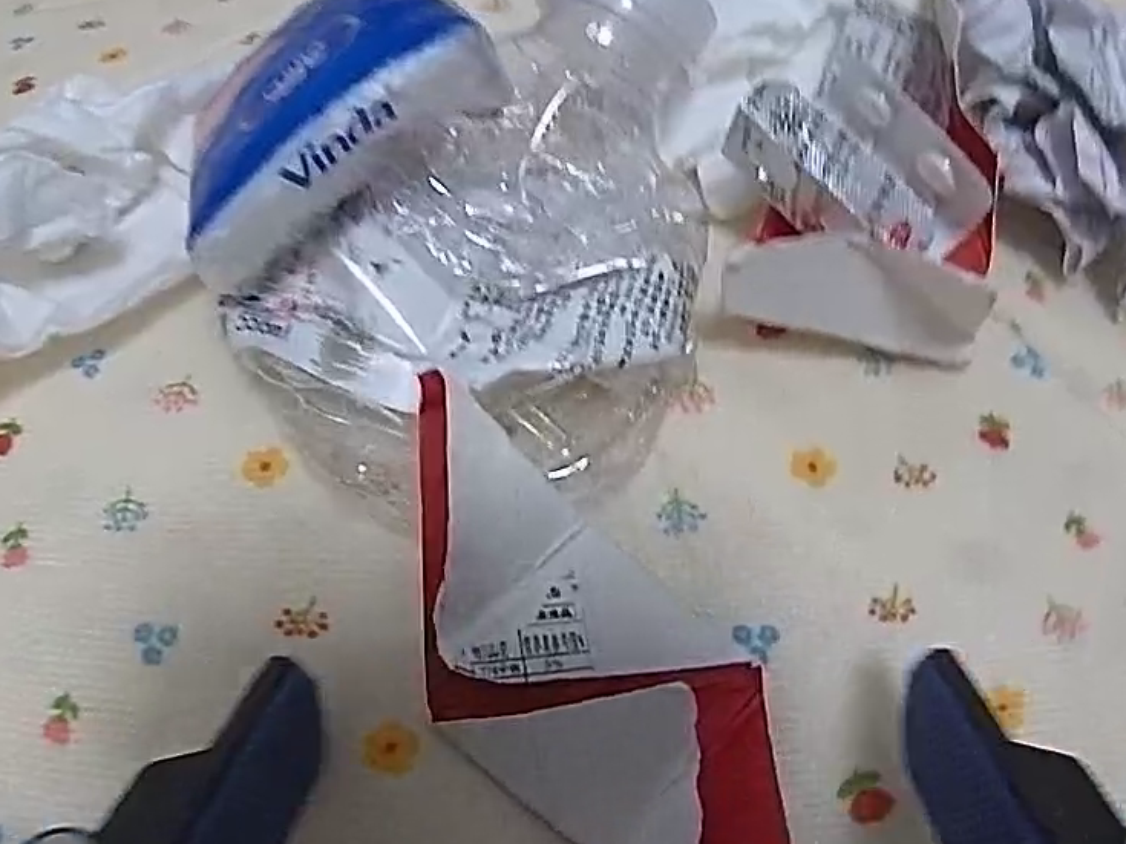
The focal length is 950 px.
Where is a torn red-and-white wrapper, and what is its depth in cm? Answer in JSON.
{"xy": [576, 682], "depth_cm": 12.4}
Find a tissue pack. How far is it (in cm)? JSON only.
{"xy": [373, 58], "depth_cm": 12.5}
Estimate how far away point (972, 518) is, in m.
0.149
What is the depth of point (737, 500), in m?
0.148
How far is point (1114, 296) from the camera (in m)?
0.186
